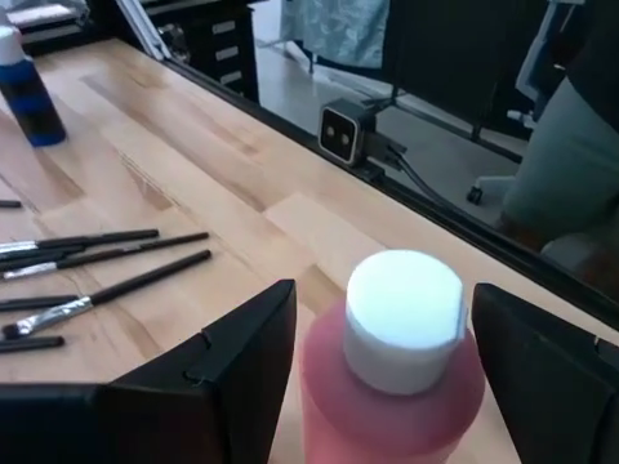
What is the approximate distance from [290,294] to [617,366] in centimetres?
6.6

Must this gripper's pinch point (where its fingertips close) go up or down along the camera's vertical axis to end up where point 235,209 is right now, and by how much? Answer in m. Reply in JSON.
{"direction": "up", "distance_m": 0.039}

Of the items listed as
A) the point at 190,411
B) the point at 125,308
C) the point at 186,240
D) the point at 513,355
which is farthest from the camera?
the point at 186,240

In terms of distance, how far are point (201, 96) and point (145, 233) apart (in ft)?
0.765

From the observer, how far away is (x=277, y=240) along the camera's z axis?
1.085 ft

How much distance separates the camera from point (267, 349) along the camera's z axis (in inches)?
3.23

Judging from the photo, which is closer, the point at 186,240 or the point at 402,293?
the point at 402,293

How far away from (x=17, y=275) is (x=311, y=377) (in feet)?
0.924

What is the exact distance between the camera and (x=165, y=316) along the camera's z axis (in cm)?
28.1

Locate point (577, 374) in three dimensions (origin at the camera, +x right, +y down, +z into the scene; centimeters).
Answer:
(4.2, 2.2, 6.1)

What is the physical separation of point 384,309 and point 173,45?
2.272 feet

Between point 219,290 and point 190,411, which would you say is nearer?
point 190,411

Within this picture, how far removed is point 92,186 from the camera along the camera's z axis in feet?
1.245

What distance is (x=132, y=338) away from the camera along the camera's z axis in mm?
269

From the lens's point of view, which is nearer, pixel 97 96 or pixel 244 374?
pixel 244 374

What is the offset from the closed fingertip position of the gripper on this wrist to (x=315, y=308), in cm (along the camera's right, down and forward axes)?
(-1.6, 3.2, 17.6)

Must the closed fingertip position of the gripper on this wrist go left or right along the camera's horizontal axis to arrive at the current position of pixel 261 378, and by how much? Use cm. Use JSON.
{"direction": "left", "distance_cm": 2.9}

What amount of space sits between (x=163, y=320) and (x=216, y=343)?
0.734ft

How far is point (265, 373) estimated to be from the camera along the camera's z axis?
8.1cm

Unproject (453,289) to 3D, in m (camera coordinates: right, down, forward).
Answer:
(0.035, 0.014, 0.098)

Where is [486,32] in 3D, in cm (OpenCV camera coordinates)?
(73.4, -82.6, 166.3)

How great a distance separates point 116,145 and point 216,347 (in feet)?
1.333

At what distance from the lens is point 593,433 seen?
58mm

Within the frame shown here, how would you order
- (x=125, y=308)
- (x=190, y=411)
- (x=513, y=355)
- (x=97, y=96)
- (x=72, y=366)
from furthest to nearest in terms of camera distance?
(x=97, y=96)
(x=125, y=308)
(x=72, y=366)
(x=513, y=355)
(x=190, y=411)

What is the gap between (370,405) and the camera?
99 mm

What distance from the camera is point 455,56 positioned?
1800 millimetres

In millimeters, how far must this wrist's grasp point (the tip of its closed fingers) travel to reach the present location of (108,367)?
210
